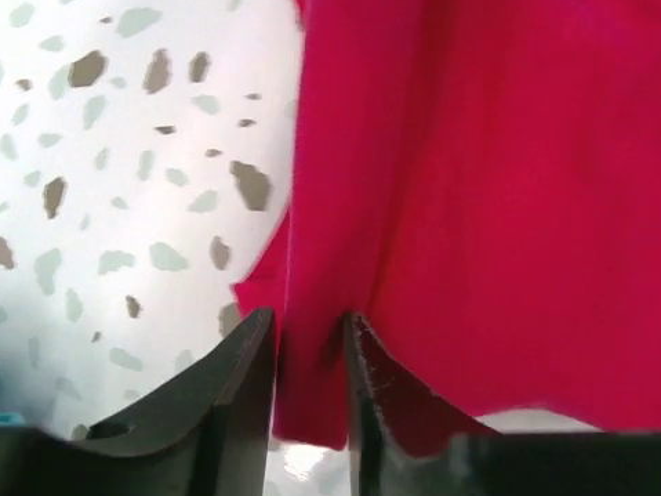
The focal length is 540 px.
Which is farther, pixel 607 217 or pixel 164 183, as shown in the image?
pixel 164 183

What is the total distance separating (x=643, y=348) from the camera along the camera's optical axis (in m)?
0.174

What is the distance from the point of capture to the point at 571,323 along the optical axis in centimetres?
17.9

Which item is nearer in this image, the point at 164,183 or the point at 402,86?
the point at 402,86

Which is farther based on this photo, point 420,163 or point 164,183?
point 164,183

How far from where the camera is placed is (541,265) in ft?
0.597

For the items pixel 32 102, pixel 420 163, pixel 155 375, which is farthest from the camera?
pixel 32 102

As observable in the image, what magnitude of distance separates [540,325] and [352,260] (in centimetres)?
7.1

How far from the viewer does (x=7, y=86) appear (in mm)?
263

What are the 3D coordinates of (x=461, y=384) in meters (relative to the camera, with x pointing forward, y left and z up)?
(0.185, -0.045, -0.047)

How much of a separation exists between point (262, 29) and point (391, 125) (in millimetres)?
98

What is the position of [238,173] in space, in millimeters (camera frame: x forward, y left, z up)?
(231, 40, 32)

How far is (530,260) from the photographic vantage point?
18.3 cm

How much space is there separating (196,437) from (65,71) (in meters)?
0.241

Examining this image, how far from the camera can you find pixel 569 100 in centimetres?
18.0

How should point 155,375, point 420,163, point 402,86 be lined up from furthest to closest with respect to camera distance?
point 155,375 → point 420,163 → point 402,86

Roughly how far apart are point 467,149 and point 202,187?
115 mm

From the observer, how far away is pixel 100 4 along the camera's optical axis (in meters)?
0.252

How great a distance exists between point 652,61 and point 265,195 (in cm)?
15.0

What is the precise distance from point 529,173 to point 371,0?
79 millimetres

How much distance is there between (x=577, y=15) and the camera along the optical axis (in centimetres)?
17.8

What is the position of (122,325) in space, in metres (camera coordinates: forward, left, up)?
(0.243, 0.093, -0.035)

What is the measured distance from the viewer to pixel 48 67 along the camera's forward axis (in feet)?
0.844
